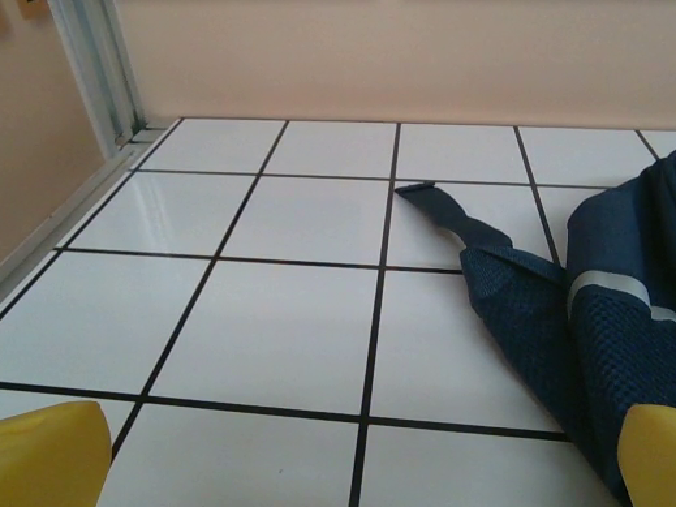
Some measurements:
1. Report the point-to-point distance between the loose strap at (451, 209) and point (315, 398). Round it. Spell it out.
Six inches
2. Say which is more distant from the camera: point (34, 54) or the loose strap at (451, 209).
Point (34, 54)
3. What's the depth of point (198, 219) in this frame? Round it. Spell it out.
Fourteen inches
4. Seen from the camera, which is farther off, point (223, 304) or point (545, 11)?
Point (545, 11)
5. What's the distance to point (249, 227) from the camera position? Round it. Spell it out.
Thirteen inches
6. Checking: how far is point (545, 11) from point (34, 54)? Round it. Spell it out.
Sixteen inches
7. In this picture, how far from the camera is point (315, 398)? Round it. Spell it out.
Nine inches
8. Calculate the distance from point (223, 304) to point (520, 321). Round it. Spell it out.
Six inches
